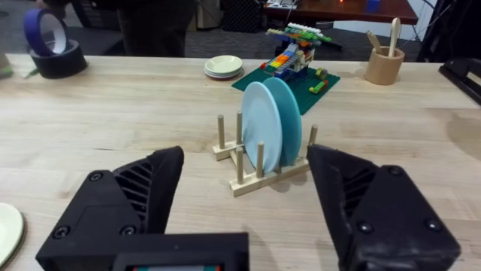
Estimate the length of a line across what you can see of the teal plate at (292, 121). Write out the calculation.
True size ≈ 10.0 cm
Edge pixels: (277, 77), (294, 160)
Size in the image = √((294 − 277)² + (160 − 77)²) = 85 px
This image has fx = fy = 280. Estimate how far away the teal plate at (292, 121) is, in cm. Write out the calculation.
Distance from the camera = focal length × true size ÷ size in the image = 280 × 10.0 ÷ 85 = 32.9 cm
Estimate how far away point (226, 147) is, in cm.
39.2
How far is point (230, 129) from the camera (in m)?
0.445
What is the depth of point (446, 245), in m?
0.099
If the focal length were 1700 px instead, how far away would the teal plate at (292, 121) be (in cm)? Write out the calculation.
Distance from the camera = focal length × true size ÷ size in the image = 1700 × 10.0 ÷ 85 = 200.0 cm
